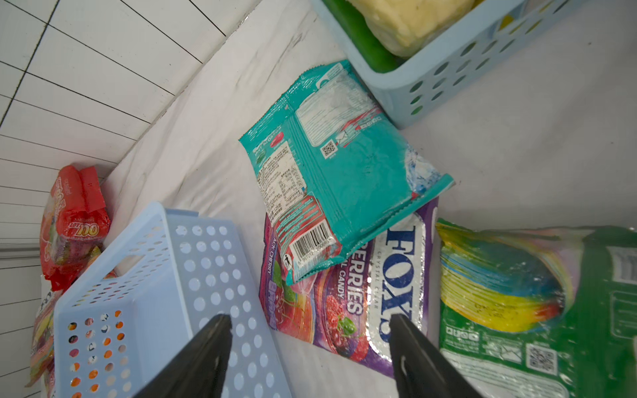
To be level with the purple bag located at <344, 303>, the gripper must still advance 55 millimeters.
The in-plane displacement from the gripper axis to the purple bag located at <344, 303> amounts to 25 millimeters to the right and 52 millimeters down.
